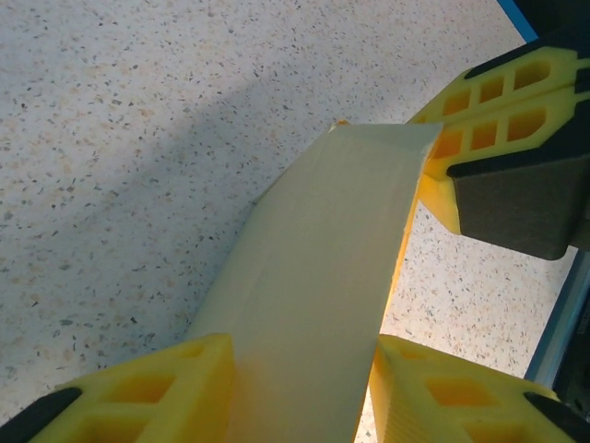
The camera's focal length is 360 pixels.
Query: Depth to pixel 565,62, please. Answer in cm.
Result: It's 10.2 cm away.
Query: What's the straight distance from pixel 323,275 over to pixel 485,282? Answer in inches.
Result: approx 10.2 in
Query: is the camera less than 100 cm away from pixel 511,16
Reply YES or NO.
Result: YES
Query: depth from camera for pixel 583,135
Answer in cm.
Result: Maybe 8.8 cm.
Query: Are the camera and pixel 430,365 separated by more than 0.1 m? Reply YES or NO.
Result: NO
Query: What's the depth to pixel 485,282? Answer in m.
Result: Pixel 485,282 sits about 0.304 m away.
